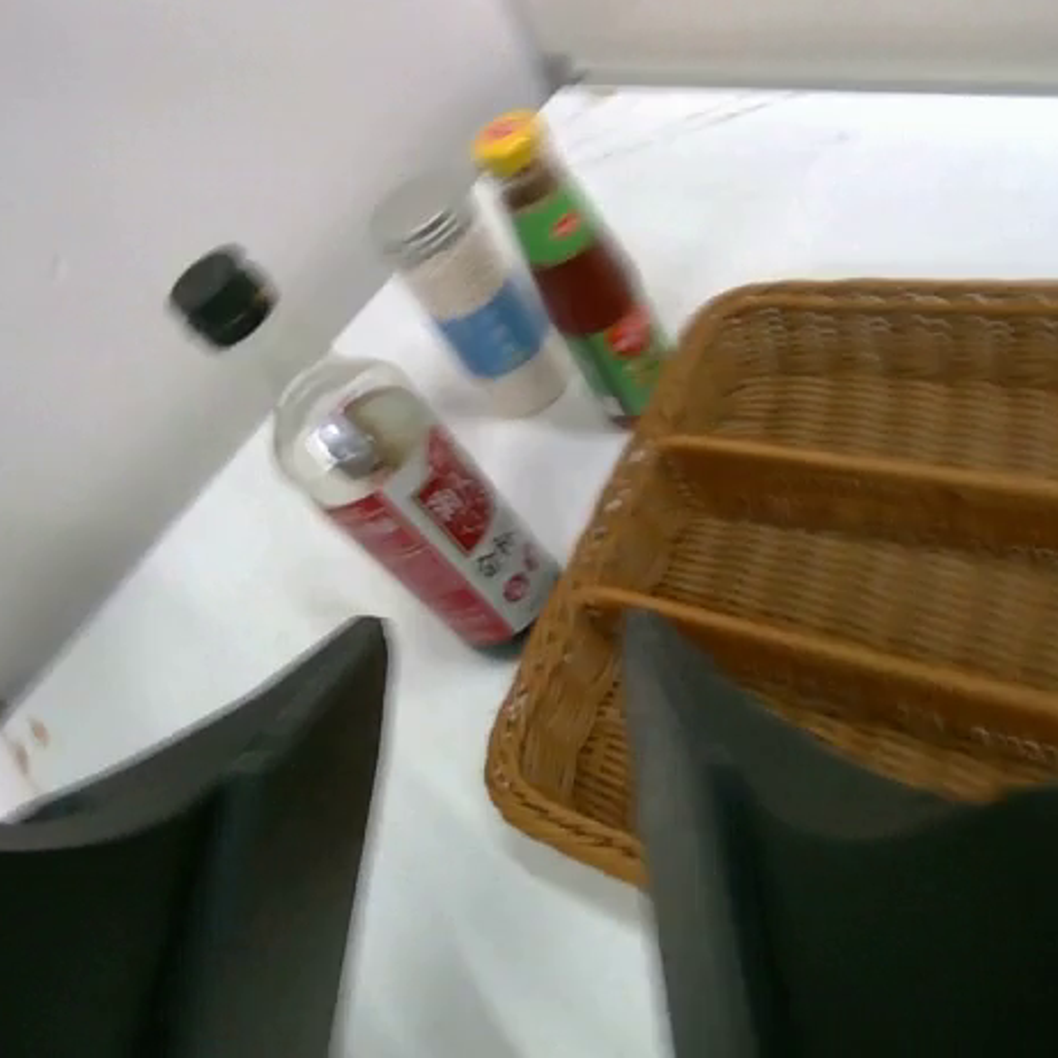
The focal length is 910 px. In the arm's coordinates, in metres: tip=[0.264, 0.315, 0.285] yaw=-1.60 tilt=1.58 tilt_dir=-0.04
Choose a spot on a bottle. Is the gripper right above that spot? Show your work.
Bottle: pixel (588, 288)
Going straight down, the gripper lands at: (817, 977)
Offset right in the picture ≈ -0.026 m
Offset up in the picture ≈ 0.289 m
Picture right, in the arm's axes = (cos(yaw), sin(yaw)) = (cos(-1.60), sin(-1.60)) = (-0.029, -1.000)
Picture up, in the arm's axes = (-sin(yaw), cos(yaw)) = (1.000, -0.029)
Move = offset right * picture right + offset up * picture up = -0.026 * (-0.029, -1.000) + 0.289 * (1.000, -0.029) = (0.290, 0.018) m
Target = tip + move = (0.264, 0.315) + (0.290, 0.018) = (0.554, 0.333) m
Distance to move = sqrt(0.290^2 + 0.018^2) = 0.291 m
Lined up (within 0.02 m)? 0.291 >= 0.02, so no
